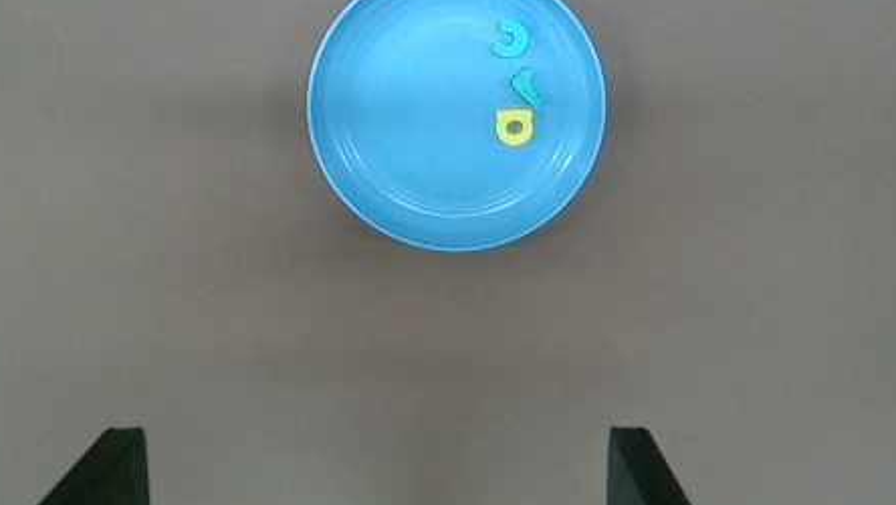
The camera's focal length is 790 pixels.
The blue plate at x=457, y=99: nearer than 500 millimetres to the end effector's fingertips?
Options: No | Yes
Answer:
Yes
